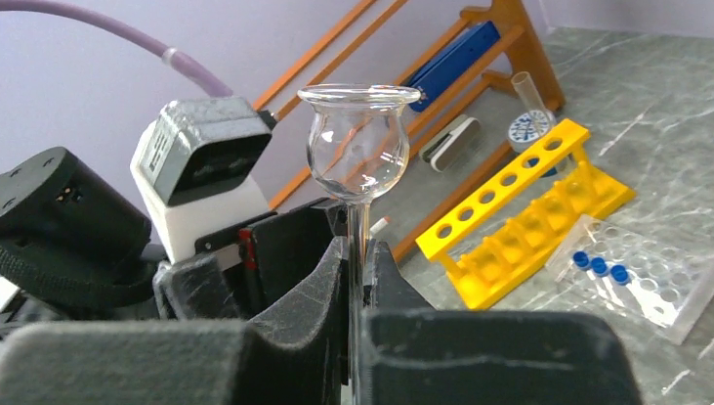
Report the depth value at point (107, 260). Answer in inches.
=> Around 8.7 inches.
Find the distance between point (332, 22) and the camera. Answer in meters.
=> It's about 0.644 meters away.
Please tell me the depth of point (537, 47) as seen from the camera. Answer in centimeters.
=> Maybe 55.0 centimeters.
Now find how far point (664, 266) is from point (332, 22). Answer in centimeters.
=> ~53.9 centimeters
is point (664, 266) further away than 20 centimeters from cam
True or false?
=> true
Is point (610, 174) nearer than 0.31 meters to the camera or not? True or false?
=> false
